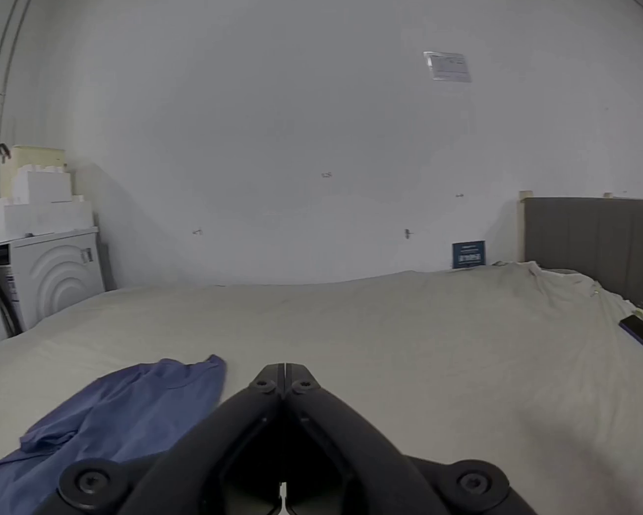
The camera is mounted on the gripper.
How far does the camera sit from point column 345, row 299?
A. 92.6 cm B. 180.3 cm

A

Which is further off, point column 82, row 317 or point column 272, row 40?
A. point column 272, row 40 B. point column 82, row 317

A

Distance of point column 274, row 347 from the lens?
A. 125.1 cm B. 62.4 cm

B

